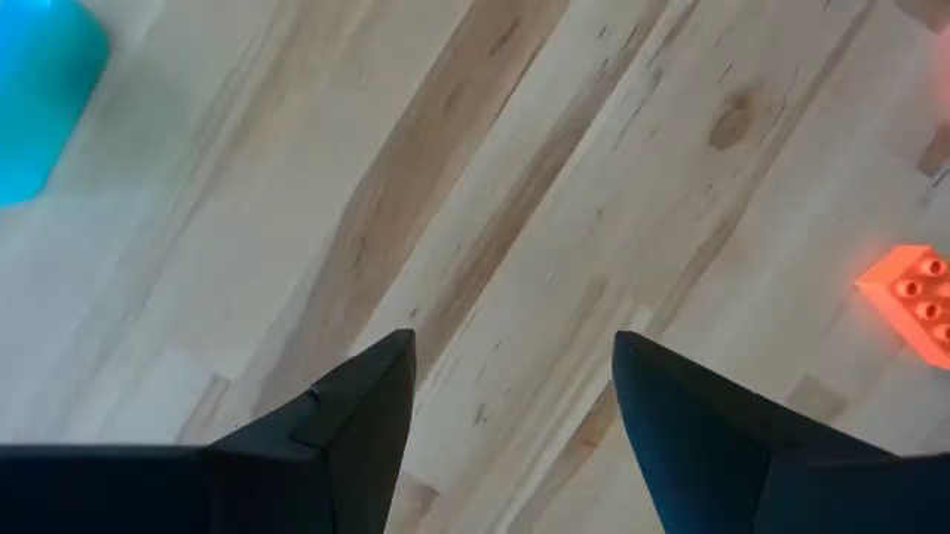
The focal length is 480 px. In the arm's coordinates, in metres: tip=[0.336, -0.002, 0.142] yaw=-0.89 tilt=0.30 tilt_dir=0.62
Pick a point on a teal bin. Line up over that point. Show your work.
Teal bin: at (54, 42)
Spot straight below the gripper: (492, 290)
Offset right in the image ≈ -0.202 m
Offset up in the image ≈ 0.118 m
Image right, in the arm's axes = (cos(yaw), sin(yaw)) = (cos(-0.89), sin(-0.89)) = (0.629, -0.777)
Image up, in the arm's axes = (-sin(yaw), cos(yaw)) = (0.777, 0.629)
Move = offset right × image right + offset up × image up = -0.202 × (0.629, -0.777) + 0.118 × (0.777, 0.629) = (-0.035, 0.231) m
New position = tip + move = (0.336, -0.002) + (-0.035, 0.231) = (0.301, 0.229) m
Distance to move = √((-0.035)² + 0.231²) = 0.234 m
Lined up before the move (within 0.02 m)? 0.234 ≥ 0.02, so no
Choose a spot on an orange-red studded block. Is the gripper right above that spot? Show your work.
Orange-red studded block: at (906, 284)
Spot straight below the gripper: (492, 290)
Offset right in the image ≈ 0.214 m
Offset up in the image ≈ 0.005 m
Image right, in the arm's axes = (cos(yaw), sin(yaw)) = (cos(-0.89), sin(-0.89)) = (0.629, -0.777)
Image up, in the arm's axes = (-sin(yaw), cos(yaw)) = (0.777, 0.629)
Move = offset right × image right + offset up × image up = 0.214 × (0.629, -0.777) + 0.005 × (0.777, 0.629) = (0.138, -0.163) m
New position = tip + move = (0.336, -0.002) + (0.138, -0.163) = (0.474, -0.165) m
Distance to move = √(0.138² + (-0.163)²) = 0.214 m
Lined up (within 0.02 m)? 0.214 ≥ 0.02, so no
